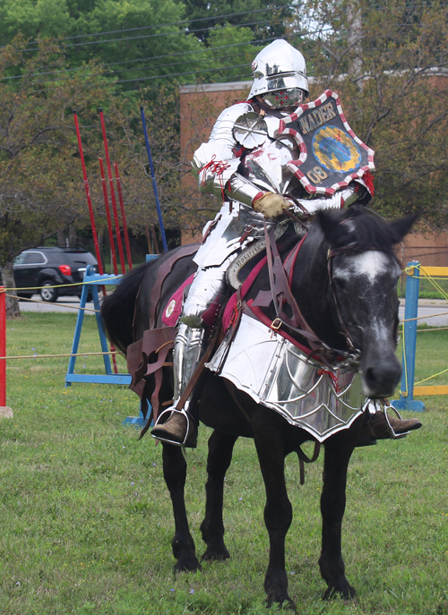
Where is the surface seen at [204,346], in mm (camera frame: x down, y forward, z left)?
(225, 7836, 110)

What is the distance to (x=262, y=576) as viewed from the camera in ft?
25.0

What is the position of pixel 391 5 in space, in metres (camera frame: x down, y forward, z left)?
(-6.55, 29.83, -3.62)

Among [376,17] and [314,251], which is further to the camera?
[376,17]

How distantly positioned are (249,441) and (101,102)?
46.4 meters

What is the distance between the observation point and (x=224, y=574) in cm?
780

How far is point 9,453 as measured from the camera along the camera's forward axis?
12.4 m

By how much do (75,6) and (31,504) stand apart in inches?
2464

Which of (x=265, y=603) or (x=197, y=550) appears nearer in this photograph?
(x=265, y=603)

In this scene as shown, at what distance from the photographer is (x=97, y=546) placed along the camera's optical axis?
8484 mm

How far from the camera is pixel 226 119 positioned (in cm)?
801

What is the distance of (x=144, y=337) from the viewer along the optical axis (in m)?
9.03

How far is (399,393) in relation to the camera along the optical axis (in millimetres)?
17547

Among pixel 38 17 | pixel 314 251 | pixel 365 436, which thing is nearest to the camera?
pixel 314 251

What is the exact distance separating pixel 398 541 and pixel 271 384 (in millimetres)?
2508

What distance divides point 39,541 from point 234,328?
7.67 feet

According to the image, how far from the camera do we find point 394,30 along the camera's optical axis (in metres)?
30.7

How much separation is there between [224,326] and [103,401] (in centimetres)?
999

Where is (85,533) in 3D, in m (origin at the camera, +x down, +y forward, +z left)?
(1.46, 8.87, 0.89)

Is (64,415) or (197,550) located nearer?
(197,550)

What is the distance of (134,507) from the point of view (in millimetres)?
9789

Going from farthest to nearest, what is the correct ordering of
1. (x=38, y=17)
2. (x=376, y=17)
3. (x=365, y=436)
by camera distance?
1. (x=38, y=17)
2. (x=376, y=17)
3. (x=365, y=436)

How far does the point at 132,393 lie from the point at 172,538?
9977 millimetres
